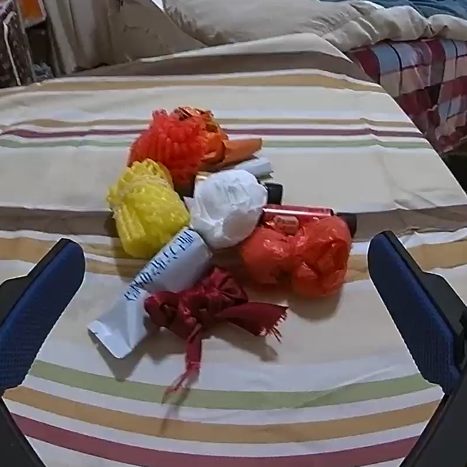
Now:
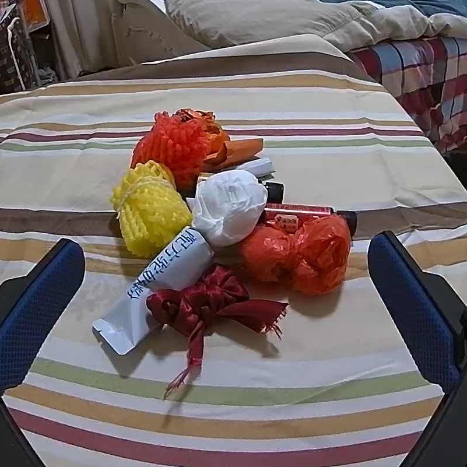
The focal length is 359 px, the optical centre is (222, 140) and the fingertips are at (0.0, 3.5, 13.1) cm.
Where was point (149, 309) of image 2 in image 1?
[147, 311]
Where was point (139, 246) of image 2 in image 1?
[136, 246]
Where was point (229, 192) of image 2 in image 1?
[228, 193]
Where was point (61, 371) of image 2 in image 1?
[58, 374]
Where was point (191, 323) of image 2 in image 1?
[189, 326]
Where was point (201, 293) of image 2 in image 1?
[199, 295]
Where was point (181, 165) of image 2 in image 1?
[179, 164]
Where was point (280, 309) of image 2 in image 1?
[280, 312]
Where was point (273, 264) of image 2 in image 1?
[273, 267]
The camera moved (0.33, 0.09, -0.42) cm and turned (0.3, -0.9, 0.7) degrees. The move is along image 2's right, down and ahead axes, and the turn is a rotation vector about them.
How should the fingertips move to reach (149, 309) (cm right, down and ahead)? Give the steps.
Same point in image 1: (147, 311)
Lens distortion: too large to triangulate
Depth ≈ 18.3 cm
Right of the camera ≈ -4.1 cm
Down from the camera ≈ 9.5 cm
From the fingertips = (right, down, depth) − fingertips = (-4.1, 9.5, 18.3) − (0.0, 3.5, 13.1) = (-4.1, 6.0, 5.2) cm
Between the fingers? no
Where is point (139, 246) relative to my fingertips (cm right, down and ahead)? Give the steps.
Same point in image 1: (136, 246)
Lens distortion: small
Without the rotation = (136, 246) rotated by (-0.3, 0.9, -0.7) degrees = (143, 249)
Parallax in x = 143 − 139 = 4 px, too small to triangulate
Depth ≈ 22.6 cm
Right of the camera ≈ -5.5 cm
Down from the camera ≈ 7.0 cm
From the fingertips = (right, down, depth) − fingertips = (-5.5, 7.0, 22.6) − (0.0, 3.5, 13.1) = (-5.5, 3.5, 9.5) cm
Between the fingers? no
